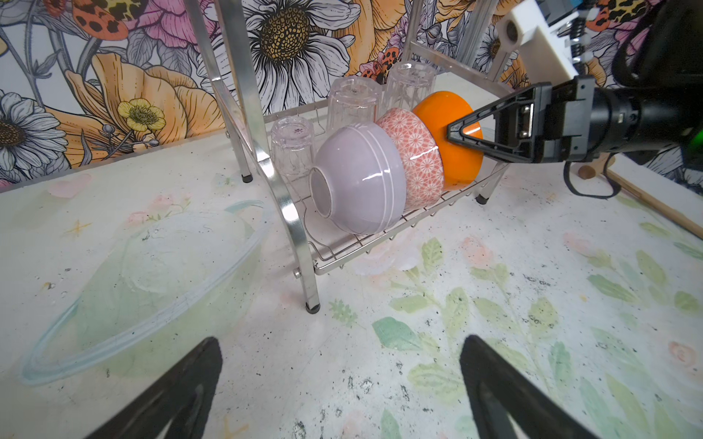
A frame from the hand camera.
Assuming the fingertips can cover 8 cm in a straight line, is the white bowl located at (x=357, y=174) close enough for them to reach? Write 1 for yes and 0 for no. 0
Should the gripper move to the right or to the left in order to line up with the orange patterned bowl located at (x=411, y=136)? right
